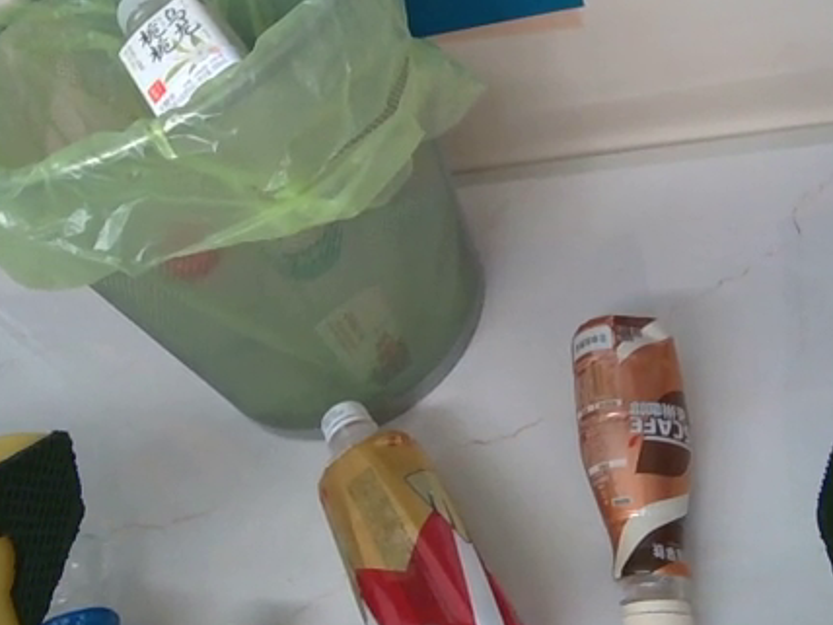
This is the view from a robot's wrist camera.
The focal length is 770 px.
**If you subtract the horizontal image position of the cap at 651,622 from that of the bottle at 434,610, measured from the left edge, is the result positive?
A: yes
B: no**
B

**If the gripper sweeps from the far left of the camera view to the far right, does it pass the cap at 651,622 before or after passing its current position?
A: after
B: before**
A

